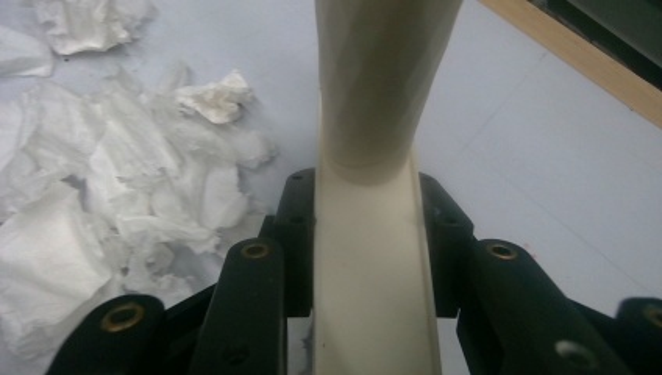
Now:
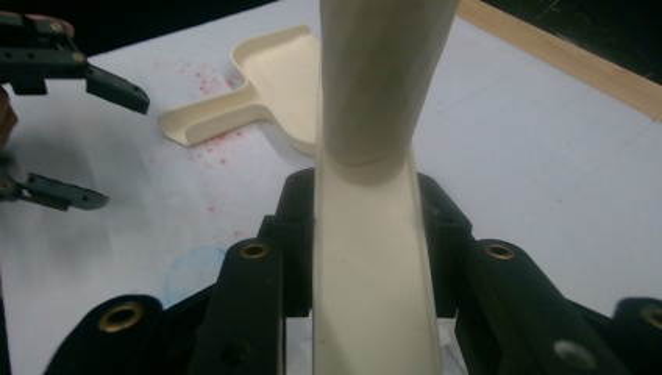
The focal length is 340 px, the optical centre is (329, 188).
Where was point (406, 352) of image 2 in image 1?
moved
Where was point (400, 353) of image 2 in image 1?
moved
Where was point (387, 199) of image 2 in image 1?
moved
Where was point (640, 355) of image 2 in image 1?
on the gripper
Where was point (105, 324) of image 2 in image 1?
on the gripper
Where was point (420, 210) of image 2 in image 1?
on the gripper
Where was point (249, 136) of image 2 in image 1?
out of view
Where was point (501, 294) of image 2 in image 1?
on the gripper
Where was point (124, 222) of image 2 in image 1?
out of view
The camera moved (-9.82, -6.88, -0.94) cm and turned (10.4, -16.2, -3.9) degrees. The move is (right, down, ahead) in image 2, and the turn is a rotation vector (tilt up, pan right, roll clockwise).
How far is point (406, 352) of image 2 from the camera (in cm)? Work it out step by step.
In image 1: it moved, so can't triangulate
Estimated depth ≈ 7.0 cm
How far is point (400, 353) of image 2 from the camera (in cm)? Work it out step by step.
In image 1: it moved, so can't triangulate
Estimated depth ≈ 7.0 cm
